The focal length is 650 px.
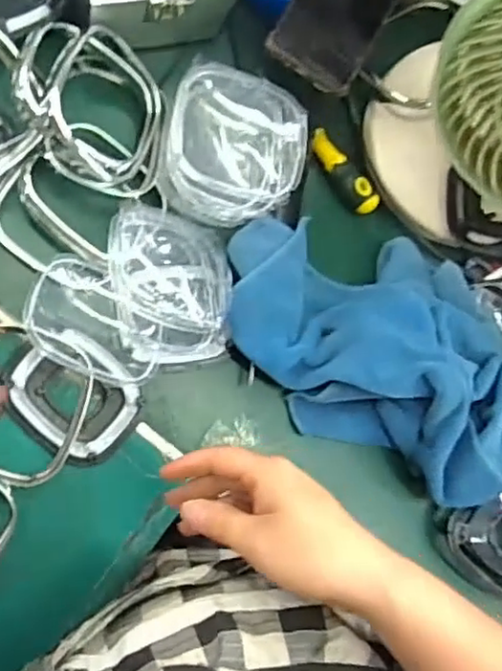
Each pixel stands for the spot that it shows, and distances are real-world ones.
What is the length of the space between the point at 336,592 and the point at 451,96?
1.050 feet

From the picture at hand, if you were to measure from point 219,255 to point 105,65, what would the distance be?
184mm

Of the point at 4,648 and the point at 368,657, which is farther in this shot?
the point at 4,648

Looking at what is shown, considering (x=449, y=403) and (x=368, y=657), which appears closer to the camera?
(x=368, y=657)

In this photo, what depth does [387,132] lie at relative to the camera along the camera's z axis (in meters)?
0.615

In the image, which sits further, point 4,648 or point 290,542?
point 4,648

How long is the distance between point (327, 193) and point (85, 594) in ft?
1.352

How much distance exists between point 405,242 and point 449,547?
271 mm

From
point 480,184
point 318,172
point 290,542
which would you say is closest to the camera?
point 290,542

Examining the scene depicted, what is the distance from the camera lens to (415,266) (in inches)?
23.52

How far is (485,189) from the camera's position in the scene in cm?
50.7

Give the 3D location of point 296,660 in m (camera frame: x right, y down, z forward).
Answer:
(0.024, 0.189, 0.386)

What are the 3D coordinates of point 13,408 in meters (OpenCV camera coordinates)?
(-0.190, 0.058, 0.492)

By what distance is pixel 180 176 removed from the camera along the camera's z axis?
51.8cm

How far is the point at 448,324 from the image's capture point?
57.8 cm

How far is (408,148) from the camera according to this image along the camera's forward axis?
0.615m

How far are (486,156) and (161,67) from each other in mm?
290

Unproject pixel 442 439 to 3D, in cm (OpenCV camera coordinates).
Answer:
(15.3, 8.6, 57.0)

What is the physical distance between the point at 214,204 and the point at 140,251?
7.3cm

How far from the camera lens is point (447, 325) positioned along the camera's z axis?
57.7cm

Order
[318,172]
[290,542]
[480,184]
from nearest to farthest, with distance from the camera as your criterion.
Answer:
[290,542], [480,184], [318,172]

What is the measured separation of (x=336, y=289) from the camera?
0.580 m

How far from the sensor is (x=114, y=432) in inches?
20.27
